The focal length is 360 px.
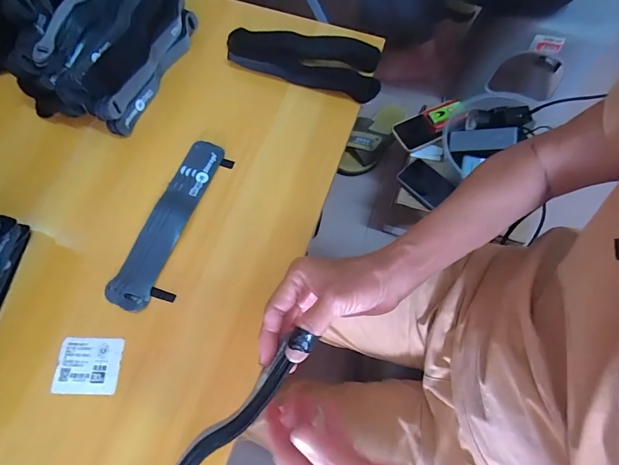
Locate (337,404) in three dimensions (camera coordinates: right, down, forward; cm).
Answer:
(3.7, 22.7, 47.3)

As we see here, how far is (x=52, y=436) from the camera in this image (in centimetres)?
32.6

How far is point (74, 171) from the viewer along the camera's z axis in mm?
629

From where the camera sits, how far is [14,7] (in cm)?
39.8

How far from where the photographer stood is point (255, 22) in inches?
20.05

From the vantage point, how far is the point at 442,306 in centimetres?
43.6

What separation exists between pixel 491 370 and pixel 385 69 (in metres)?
0.959

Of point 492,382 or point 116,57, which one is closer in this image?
point 492,382

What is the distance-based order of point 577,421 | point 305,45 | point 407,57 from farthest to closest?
point 407,57, point 305,45, point 577,421

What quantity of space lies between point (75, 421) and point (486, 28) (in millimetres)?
1173

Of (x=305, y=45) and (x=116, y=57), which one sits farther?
(x=305, y=45)

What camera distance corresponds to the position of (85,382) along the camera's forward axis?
33.2cm

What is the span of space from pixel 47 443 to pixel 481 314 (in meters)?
0.434

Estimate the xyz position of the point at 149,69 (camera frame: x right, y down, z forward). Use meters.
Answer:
(-0.191, -0.195, 0.429)

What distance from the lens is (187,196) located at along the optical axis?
39.4cm

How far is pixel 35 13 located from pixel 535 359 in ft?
2.081

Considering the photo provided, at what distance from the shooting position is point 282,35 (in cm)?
45.7

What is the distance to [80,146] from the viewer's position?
0.617 metres

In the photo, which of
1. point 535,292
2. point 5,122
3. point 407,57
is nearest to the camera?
point 535,292

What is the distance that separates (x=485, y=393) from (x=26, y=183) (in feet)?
2.410

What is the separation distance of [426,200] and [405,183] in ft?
0.189

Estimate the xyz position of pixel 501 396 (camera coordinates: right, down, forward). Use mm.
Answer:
(178, 152, 334)
